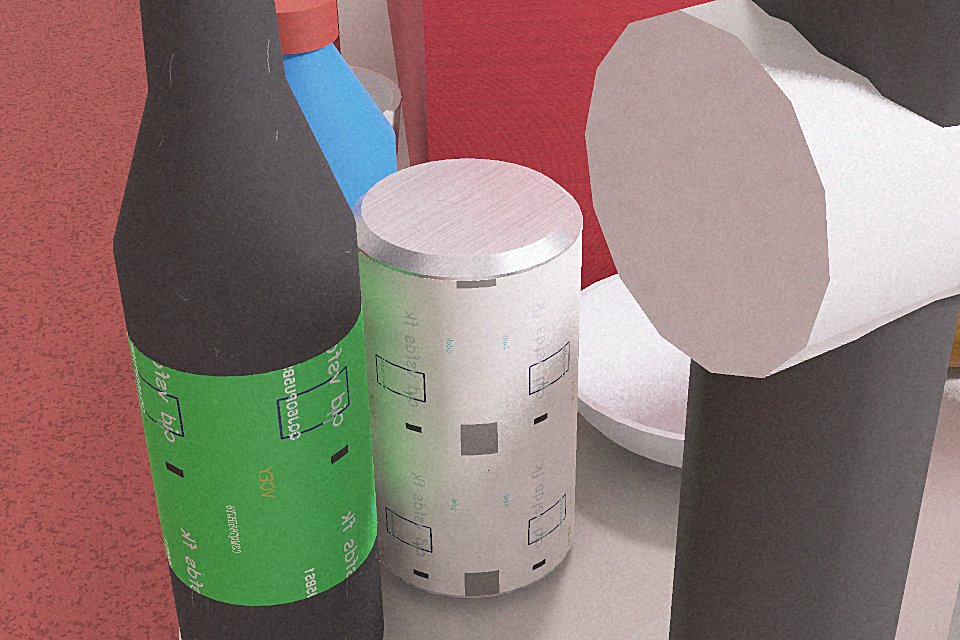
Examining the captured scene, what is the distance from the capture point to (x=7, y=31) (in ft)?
8.465

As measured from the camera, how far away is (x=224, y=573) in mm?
380

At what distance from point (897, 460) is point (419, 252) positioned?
14.4cm

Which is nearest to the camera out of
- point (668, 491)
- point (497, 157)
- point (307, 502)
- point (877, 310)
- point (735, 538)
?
point (877, 310)

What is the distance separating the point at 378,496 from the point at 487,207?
98mm

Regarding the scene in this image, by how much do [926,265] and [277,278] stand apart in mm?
152

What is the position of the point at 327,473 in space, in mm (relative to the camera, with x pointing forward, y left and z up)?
(370, 39, -40)

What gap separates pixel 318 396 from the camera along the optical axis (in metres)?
0.357

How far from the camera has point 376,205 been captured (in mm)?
401

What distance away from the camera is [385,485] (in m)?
0.428

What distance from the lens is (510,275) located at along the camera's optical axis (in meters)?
0.378

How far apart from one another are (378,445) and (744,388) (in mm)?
165

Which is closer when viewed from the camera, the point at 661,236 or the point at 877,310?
the point at 877,310

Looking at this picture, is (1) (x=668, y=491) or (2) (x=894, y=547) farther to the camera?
(1) (x=668, y=491)

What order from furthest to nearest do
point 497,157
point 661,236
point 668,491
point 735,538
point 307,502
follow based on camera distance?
point 497,157 > point 668,491 > point 307,502 > point 735,538 > point 661,236

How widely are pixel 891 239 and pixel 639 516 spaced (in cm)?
25.0

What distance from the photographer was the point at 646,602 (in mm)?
440

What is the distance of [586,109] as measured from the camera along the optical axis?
1.693 ft

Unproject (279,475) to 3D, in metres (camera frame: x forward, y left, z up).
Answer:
(0.362, 0.051, -0.039)

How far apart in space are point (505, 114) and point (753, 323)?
10.78 inches

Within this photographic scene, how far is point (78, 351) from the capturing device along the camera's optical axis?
5.586ft

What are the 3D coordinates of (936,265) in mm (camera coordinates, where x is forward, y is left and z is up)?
(249, -79, 9)

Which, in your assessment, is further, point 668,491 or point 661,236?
point 668,491
